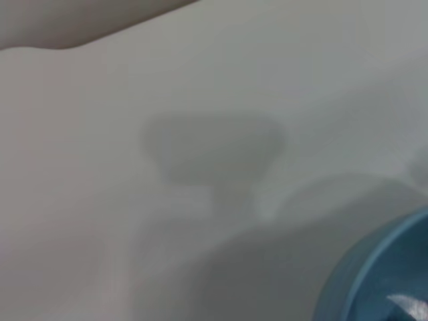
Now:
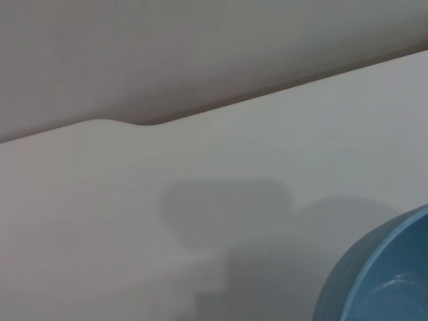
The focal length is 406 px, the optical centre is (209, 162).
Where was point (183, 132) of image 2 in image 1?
[106, 53]
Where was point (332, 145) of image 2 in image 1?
[266, 52]
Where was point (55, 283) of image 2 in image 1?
out of view
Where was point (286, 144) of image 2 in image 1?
[218, 56]
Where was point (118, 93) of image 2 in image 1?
[27, 16]
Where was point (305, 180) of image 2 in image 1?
[239, 92]
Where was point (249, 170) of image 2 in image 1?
[181, 87]
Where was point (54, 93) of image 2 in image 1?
out of view
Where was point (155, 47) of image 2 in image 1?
out of view
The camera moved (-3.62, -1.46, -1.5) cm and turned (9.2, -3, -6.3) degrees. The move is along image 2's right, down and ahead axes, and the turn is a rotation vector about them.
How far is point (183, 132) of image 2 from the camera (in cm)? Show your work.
Match in image 1: (106, 53)
Lens distortion: small
Corrected for the turn = (106, 53) rotated by (-9.2, 3, 6.3) degrees = (140, 112)
Parallax in x = 140 − 183 = -43 px
Pixels from centre = 140 − 209 = -69 px
Depth = (focal length × move right − pixels from centre × move ahead) / parallax = (406 × (-3.62) − (-69) × (-1.5)) / (-43) = (-1469.72 − 103.5) / (-43) = -1573.22 / (-43) = 36.6 cm
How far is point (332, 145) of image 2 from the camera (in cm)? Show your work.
Match in image 1: (266, 52)
Lens distortion: small
Corrected for the turn = (266, 52) rotated by (-9.2, 3, 6.3) degrees = (294, 127)
Parallax in x = 294 − 332 = -38 px
Pixels from centre = 294 − 209 = 85 px
Depth = (focal length × move right − pixels from centre × move ahead) / parallax = (406 × (-3.62) − 85 × (-1.5)) / (-38) = (-1469.72 − (-127.5)) / (-38) = -1342.22 / (-38) = 35.3 cm
